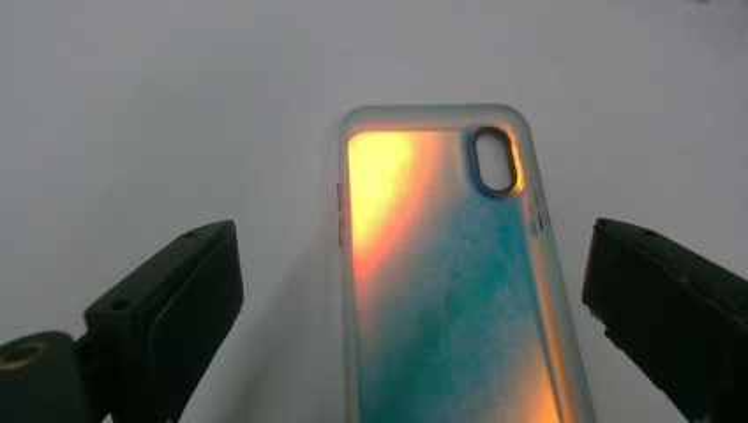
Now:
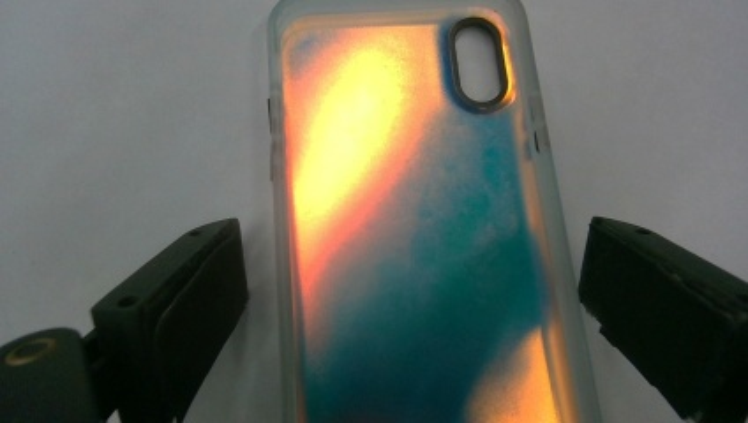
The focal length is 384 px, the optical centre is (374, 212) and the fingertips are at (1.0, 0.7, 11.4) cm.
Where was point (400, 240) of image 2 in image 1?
[436, 296]
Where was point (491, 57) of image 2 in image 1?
[503, 156]
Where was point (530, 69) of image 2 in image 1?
[533, 167]
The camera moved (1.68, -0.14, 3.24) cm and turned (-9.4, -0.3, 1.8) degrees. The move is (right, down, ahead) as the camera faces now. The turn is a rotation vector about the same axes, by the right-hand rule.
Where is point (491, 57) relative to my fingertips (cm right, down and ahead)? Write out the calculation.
Same point in image 1: (503, 156)
Lens distortion: small
Without the rotation = (503, 156) rotated by (9.4, 0.3, -1.8) degrees = (507, 85)
Disparity in y = 85 - 57 = 28 px
Pixels from centre = 85 - 212 = -127 px
Depth = (focal length × move down - pixels from centre × move ahead) / disparity = (384 × (-0.14) - (-127) × 3.24) / 28 = (-53.76 - (-411.48)) / 28 = 357.72 / 28 = 12.8 cm
Right of the camera = (x - centre x) × depth / focal length = (491 - 374) × 12.8 / 384 = 3.9 cm
Down from the camera = (y - centre y) × depth / focal length = (57 - 212) × 12.8 / 384 = -5.2 cm
From the fingertips = (right, down, depth) - fingertips = (3.9, -5.2, 12.8) - (1.0, 0.7, 11.4) = (2.9, -5.9, 1.4) cm
If I closed now, would that point be between the fingertips? no
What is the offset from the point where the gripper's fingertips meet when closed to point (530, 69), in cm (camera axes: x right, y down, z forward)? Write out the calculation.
Same point in image 1: (533, 167)
Lens distortion: small
Without the rotation = (533, 167) rotated by (9.4, 0.3, -1.8) degrees = (538, 96)
Disparity in y = 96 - 69 = 27 px
Pixels from centre = 96 - 212 = -116 px
Depth = (focal length × move down - pixels from centre × move ahead) / disparity = (384 × (-0.14) - (-116) × 3.24) / 27 = (-53.76 - (-375.84)) / 27 = 322.08 / 27 = 11.9 cm
Right of the camera = (x - centre x) × depth / focal length = (530 - 374) × 11.9 / 384 = 4.8 cm
Down from the camera = (y - centre y) × depth / focal length = (69 - 212) × 11.9 / 384 = -4.4 cm
From the fingertips = (right, down, depth) - fingertips = (4.8, -4.4, 11.9) - (1.0, 0.7, 11.4) = (3.8, -5.1, 0.5) cm
If I closed now, would that point be between the fingertips? no
